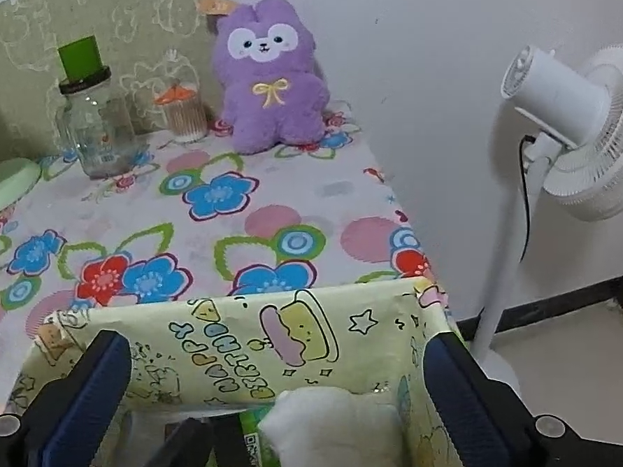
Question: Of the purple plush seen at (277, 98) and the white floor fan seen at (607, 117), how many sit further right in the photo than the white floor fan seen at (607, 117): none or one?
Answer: none

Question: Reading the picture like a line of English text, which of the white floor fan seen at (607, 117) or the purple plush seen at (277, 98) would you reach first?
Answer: the purple plush

